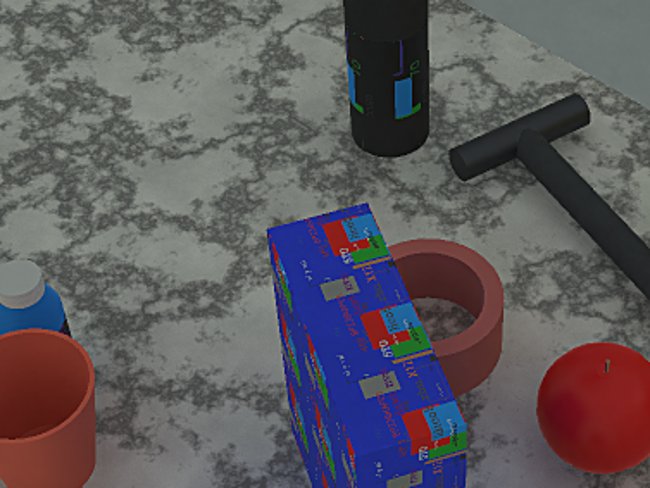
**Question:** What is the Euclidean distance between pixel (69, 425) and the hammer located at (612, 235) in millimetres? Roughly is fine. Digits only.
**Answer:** 400

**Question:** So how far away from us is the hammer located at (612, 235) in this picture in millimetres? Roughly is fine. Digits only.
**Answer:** 1118

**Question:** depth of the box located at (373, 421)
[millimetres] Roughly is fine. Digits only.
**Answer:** 813

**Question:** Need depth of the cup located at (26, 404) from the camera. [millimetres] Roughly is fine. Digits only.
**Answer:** 1048

